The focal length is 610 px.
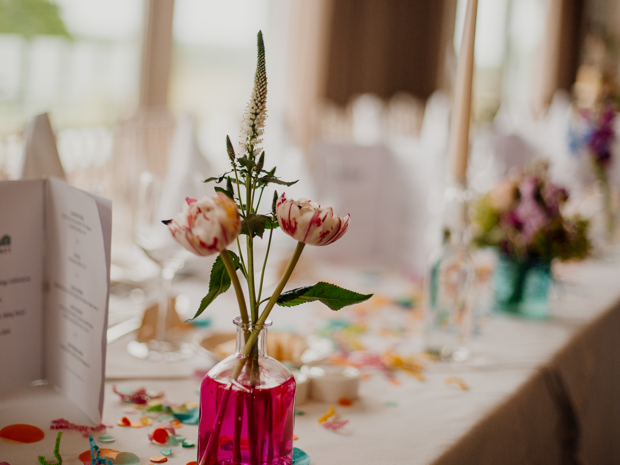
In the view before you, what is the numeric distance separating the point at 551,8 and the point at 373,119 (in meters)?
4.80

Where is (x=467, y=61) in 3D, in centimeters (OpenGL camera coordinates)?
(28, 30, -108)

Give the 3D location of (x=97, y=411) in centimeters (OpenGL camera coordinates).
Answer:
(-26, -22, -73)

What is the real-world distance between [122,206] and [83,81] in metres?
2.00

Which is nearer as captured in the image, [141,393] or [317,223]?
[317,223]

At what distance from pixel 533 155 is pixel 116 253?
2116 millimetres

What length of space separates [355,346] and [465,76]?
0.52 meters

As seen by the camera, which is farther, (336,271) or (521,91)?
(521,91)

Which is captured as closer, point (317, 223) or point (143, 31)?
point (317, 223)

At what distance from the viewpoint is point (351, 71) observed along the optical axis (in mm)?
5272

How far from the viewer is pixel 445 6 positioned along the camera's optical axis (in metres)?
5.78

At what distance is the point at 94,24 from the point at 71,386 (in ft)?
11.2

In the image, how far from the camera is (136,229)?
967 mm

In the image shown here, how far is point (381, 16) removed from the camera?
17.7ft

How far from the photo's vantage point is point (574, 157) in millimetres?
2064

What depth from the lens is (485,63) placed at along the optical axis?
7.18 metres

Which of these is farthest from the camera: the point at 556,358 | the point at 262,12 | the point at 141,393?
the point at 262,12

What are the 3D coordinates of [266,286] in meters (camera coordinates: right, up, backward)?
(-0.09, -0.11, -1.29)

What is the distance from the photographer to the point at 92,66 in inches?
148

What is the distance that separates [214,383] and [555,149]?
2.61 metres

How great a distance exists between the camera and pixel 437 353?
3.54ft

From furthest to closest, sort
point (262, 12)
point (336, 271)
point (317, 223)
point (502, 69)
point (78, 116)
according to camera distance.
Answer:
point (502, 69) > point (262, 12) > point (78, 116) > point (336, 271) > point (317, 223)

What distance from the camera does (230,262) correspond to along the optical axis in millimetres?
569
